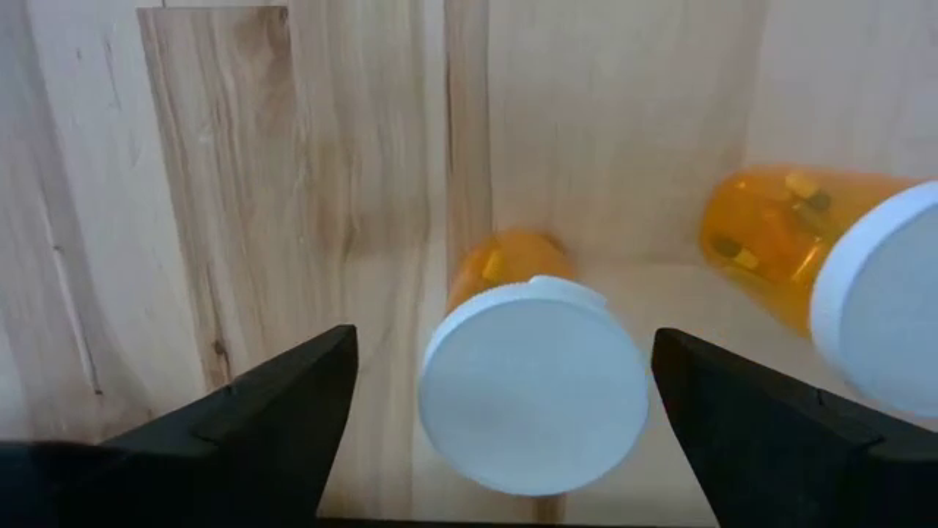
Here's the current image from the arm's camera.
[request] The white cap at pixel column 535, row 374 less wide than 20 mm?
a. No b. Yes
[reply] a
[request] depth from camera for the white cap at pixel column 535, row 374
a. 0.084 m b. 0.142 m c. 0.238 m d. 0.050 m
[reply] a
